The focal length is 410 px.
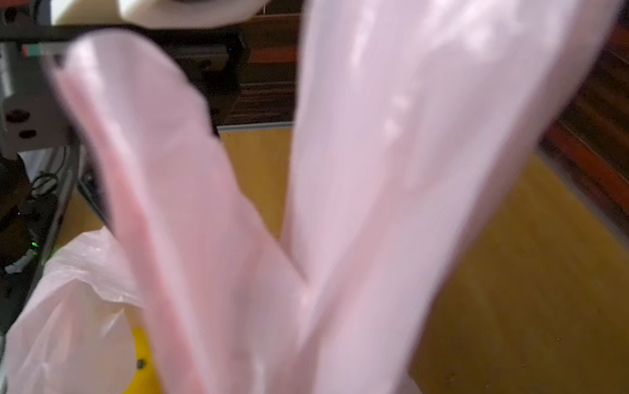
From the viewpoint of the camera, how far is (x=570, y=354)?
46.8cm

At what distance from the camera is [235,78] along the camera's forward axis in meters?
0.175

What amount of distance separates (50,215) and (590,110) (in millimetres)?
751

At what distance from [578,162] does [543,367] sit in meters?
0.339

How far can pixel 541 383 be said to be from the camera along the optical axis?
44.1cm

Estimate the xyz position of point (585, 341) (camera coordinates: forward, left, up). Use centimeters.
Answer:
(48.2, -26.1, -13.4)

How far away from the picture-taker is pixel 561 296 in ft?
1.696

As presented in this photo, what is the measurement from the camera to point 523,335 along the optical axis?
0.475 metres

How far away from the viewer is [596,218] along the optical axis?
24.38 inches

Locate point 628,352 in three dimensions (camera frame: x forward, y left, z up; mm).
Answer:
(480, -296, -142)

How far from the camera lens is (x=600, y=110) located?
63.9cm

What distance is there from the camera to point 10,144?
12.9 cm

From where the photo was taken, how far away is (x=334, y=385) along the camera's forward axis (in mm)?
65

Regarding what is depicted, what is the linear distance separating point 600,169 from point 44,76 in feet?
2.315

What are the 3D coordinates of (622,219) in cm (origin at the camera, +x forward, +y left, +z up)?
(62.3, -38.1, -2.6)

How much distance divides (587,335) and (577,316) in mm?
21
